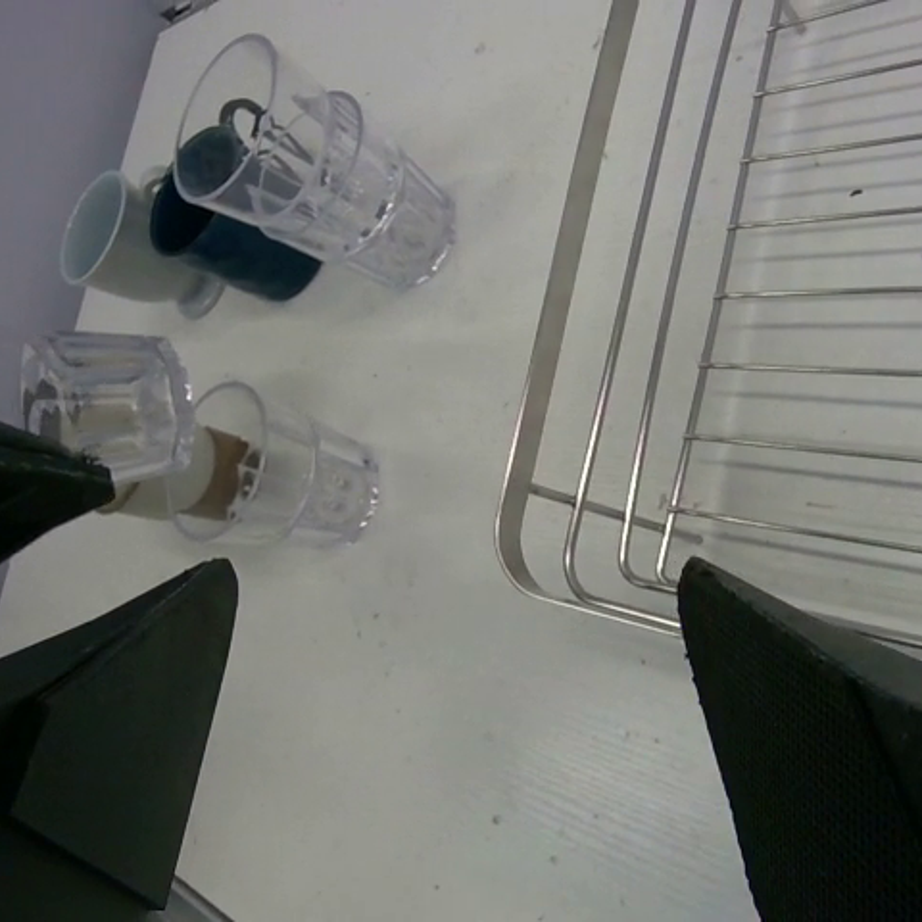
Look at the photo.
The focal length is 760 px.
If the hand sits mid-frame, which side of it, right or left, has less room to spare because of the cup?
Left
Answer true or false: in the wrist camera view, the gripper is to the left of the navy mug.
False
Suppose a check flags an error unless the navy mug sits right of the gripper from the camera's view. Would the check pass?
No
